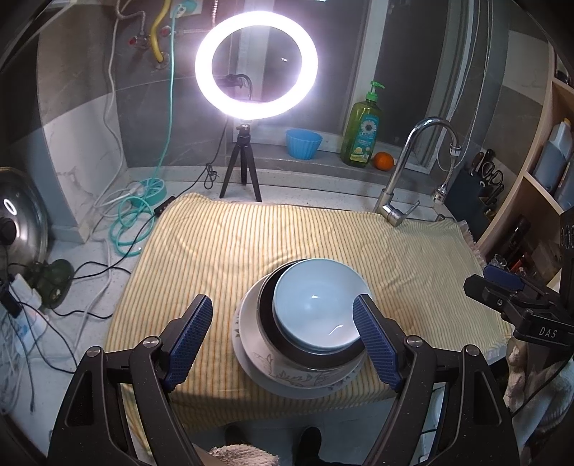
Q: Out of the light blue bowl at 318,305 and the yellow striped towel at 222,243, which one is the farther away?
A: The yellow striped towel.
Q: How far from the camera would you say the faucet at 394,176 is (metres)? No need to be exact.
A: Approximately 0.49 m.
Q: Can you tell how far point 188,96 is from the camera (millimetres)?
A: Approximately 461 mm.
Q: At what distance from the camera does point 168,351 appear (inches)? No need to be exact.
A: Approximately 3 in.
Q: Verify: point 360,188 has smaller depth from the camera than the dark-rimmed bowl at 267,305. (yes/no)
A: No.
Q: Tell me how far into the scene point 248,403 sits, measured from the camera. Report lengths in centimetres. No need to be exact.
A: Approximately 23 cm.
